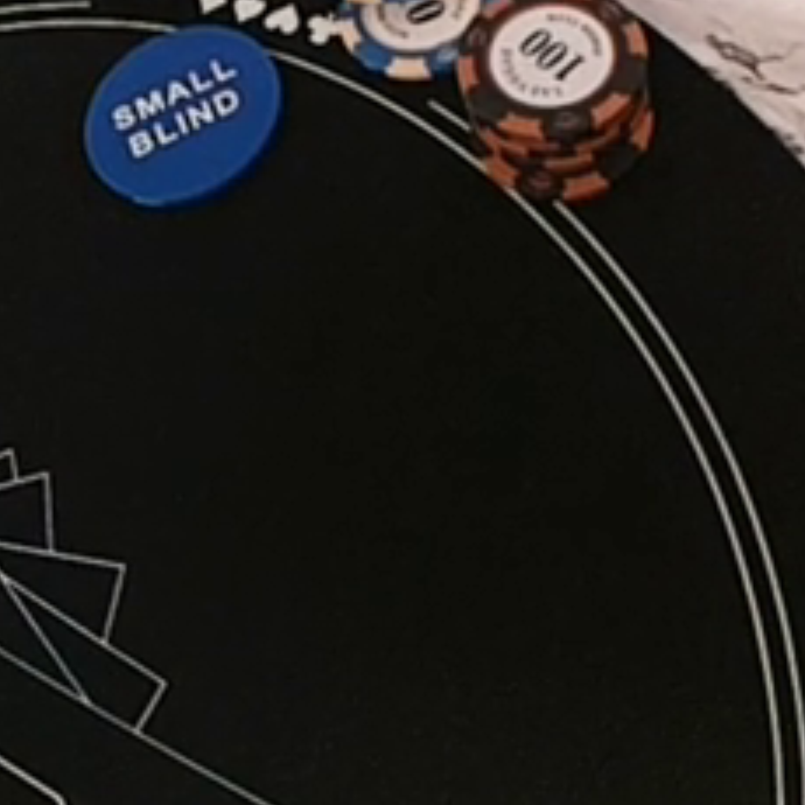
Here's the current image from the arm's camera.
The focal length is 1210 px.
**Question:** If this photo were rotated 360 degrees, which side would the blue disc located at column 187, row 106 be on, right or left?
**Answer:** Left.

**Question:** For a grab at the centre of this view, which way would the grab be too far relative to the blue disc, left or right?
**Answer:** Right.

